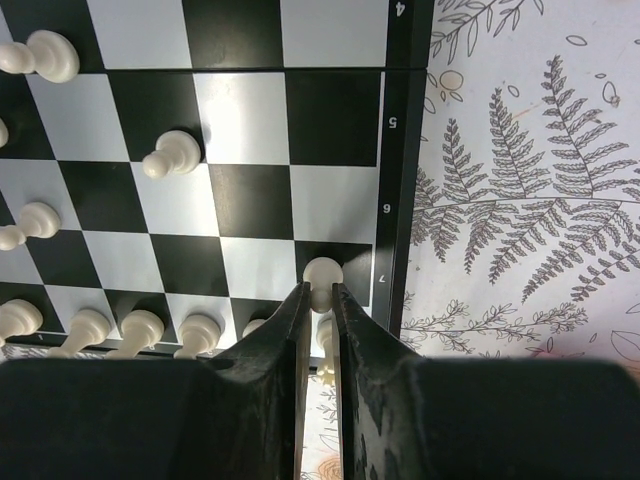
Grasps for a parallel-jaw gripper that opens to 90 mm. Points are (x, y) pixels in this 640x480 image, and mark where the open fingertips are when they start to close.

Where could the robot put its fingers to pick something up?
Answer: [[109, 116], [241, 184]]

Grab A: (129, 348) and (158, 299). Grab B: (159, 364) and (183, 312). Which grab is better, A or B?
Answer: A

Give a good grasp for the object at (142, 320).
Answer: [[132, 350], [158, 299]]

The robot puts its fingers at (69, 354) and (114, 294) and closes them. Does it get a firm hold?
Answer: Yes

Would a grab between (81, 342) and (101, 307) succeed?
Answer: Yes

